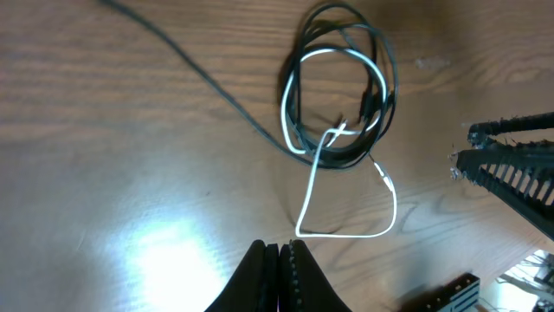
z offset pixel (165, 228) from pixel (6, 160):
2.6 inches
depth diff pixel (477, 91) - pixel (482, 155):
11.7 inches
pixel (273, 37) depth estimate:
11.8 inches
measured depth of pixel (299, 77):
12.4 inches
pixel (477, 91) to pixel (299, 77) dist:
14.7 inches
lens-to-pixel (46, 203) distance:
9.2 inches
